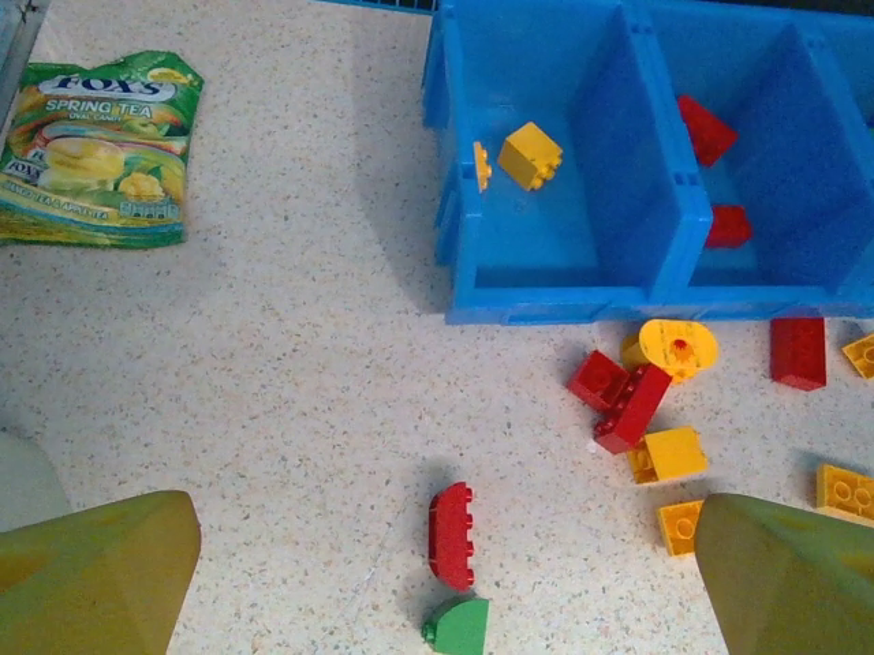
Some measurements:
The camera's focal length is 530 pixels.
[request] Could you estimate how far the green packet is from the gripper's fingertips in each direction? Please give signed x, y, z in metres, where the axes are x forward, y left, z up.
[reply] (0.287, 0.247, 0.159)
